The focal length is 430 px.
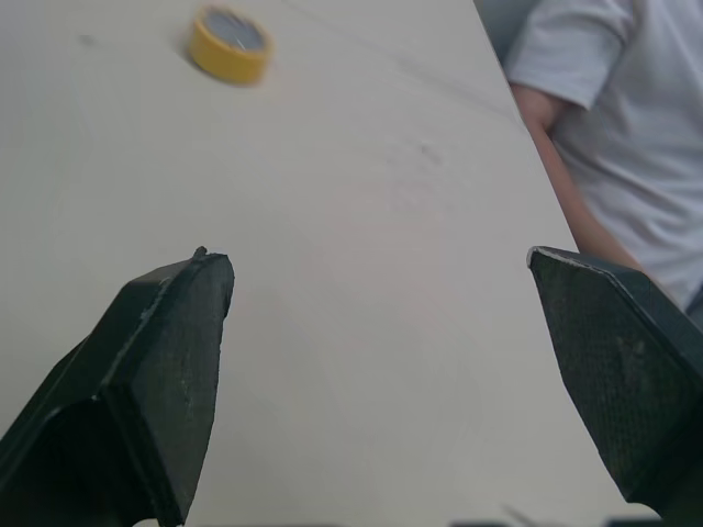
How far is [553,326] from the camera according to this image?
3.56 inches

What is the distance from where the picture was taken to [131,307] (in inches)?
2.53

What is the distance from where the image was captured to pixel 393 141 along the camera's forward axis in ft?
1.02

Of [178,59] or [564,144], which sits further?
[564,144]

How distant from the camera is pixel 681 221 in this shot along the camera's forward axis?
655 mm

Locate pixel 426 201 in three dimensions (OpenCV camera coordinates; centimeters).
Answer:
(4.8, -4.1, 27.7)

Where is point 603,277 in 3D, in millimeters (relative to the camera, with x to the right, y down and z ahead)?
(41, 2, 70)

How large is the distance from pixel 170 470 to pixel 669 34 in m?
0.78

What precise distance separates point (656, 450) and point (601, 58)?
0.71 m

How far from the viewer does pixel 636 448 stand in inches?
2.56

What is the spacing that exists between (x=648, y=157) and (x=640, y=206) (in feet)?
0.24

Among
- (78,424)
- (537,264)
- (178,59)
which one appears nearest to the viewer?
(78,424)

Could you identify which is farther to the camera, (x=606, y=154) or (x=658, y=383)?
(x=606, y=154)

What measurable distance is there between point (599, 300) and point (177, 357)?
0.227 feet

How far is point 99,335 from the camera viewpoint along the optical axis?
0.06 meters

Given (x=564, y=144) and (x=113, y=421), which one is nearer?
(x=113, y=421)

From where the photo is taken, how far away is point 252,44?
25.4cm

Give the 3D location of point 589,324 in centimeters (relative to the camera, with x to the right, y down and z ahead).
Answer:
(4.2, 1.0, 7.6)

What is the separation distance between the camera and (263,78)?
27.5 centimetres

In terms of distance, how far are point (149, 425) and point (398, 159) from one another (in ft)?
0.86

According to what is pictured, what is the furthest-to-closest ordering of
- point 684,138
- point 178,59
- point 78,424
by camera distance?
1. point 684,138
2. point 178,59
3. point 78,424

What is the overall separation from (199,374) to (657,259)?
782 mm

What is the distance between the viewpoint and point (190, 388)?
0.234 ft
